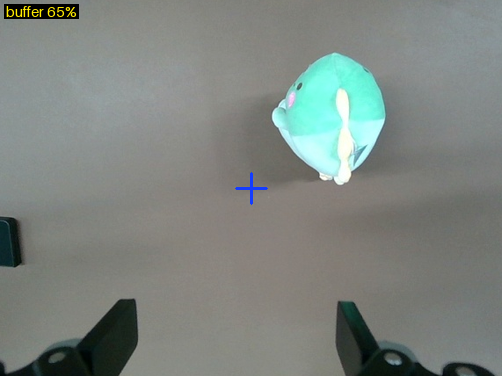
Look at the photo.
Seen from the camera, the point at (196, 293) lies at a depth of 0.58m.
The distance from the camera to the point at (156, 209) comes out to 0.55m.
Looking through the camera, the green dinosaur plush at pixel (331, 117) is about 0.33m away.
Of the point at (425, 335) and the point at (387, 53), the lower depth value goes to the point at (387, 53).
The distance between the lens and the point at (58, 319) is 0.61m.
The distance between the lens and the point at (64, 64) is 0.51m.
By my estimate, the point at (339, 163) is 0.34m from the camera.
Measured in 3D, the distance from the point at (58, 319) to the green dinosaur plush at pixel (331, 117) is 0.60m.
